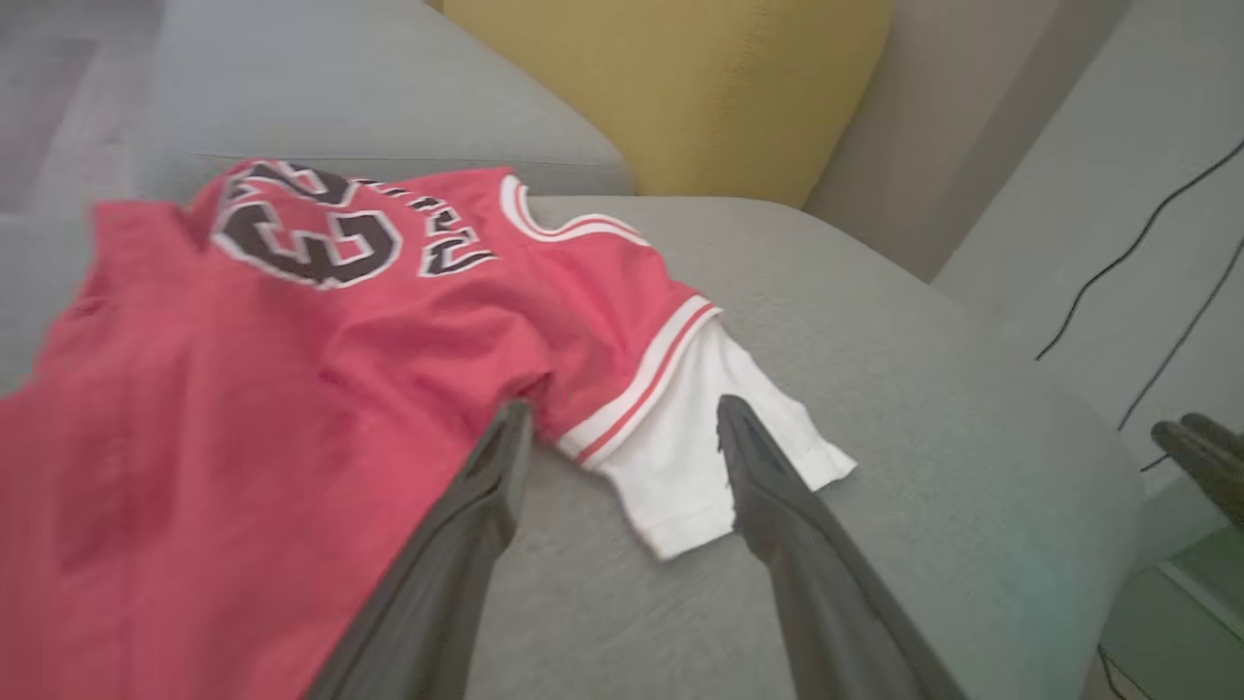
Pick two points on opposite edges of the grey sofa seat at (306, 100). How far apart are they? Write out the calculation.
Actual size ≈ 52.2 cm
Edges: (149, 100), (559, 100)
Size in pixels = 559 - 149 = 410 px
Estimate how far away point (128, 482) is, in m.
0.132
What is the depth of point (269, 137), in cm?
45.0
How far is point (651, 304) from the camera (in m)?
0.266
